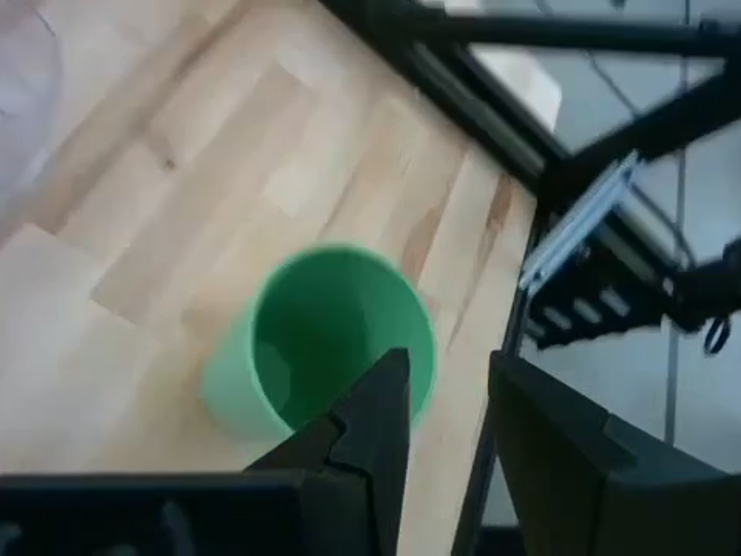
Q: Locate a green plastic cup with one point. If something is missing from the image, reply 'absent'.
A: <321, 359>
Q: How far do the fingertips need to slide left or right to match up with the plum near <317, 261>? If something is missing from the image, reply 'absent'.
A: absent
